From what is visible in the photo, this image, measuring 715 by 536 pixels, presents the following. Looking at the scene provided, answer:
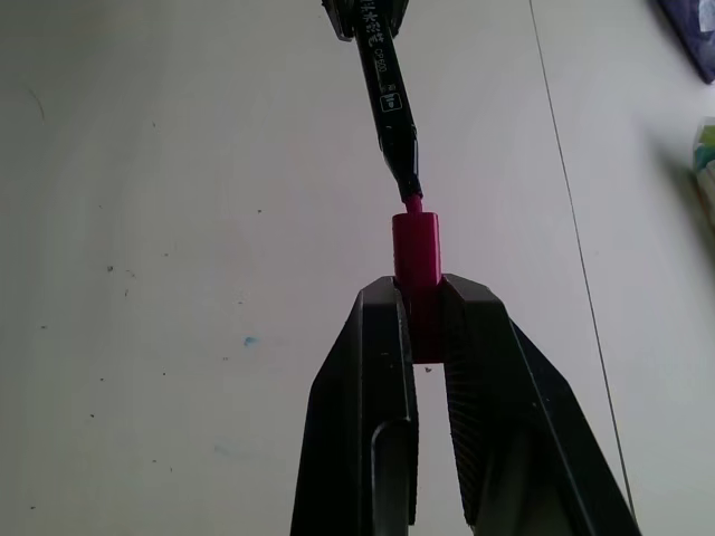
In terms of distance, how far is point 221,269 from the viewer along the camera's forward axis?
0.175 meters

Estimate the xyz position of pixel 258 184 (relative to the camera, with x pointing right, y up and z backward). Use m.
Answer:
(-0.042, 0.035, -0.194)

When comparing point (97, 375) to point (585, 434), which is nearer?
point (585, 434)

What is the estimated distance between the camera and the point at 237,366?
0.545ft

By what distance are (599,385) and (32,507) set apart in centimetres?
27.0

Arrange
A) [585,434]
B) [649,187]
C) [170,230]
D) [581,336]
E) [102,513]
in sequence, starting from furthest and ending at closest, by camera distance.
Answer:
[649,187] → [581,336] → [170,230] → [102,513] → [585,434]

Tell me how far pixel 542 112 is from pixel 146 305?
0.297 metres

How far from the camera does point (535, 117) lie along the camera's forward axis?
313 millimetres

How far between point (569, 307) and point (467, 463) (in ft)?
0.734

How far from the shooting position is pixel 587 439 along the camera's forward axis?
60 millimetres

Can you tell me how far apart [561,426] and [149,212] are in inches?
6.24

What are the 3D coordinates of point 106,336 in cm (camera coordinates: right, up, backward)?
(-8.5, -2.5, -14.9)

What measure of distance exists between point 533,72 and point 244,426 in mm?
325

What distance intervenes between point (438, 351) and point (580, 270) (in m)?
0.228

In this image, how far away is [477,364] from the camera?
6.6 cm

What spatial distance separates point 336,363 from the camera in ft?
0.226

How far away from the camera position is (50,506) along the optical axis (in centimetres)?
12.7

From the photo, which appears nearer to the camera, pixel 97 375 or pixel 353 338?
pixel 353 338

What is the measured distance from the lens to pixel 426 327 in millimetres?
93

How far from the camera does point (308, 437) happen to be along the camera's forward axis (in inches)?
2.37

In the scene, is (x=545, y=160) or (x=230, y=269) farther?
(x=545, y=160)

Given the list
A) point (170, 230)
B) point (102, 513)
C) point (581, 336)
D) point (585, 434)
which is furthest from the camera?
point (581, 336)

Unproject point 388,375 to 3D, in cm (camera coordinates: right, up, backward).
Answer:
(0.5, -1.6, -6.4)
